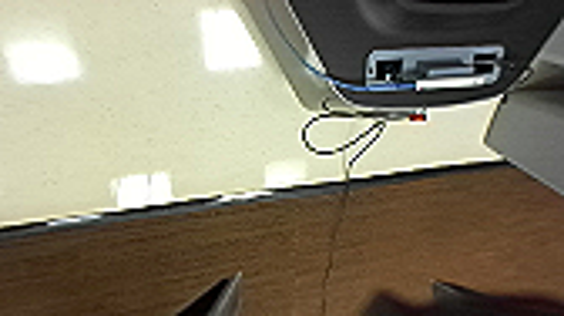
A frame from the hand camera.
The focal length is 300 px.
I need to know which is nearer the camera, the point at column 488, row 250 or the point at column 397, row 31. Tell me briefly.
Pretty sure it's the point at column 397, row 31.
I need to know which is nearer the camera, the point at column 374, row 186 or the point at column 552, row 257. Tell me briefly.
Pretty sure it's the point at column 374, row 186.
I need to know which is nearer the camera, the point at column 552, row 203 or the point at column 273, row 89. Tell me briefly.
Pretty sure it's the point at column 273, row 89.
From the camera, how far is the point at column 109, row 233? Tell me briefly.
About 840 mm.
